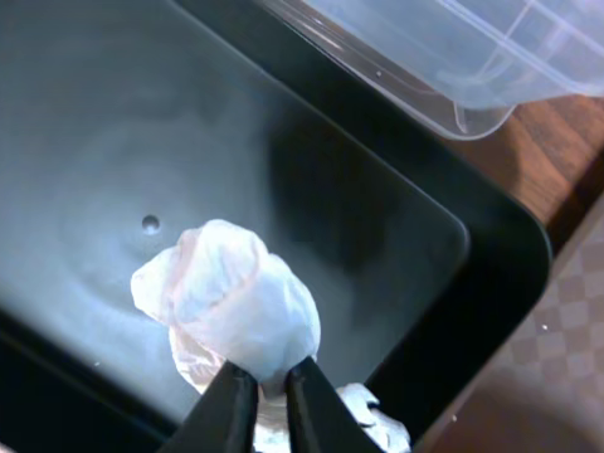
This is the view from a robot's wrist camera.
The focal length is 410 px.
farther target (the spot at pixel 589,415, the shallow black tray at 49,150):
the spot at pixel 589,415
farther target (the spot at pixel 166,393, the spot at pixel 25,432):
the spot at pixel 166,393
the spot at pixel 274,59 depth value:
16.6cm
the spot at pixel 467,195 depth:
16.6cm
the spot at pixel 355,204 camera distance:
18.4cm
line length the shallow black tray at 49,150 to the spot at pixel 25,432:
11.6cm
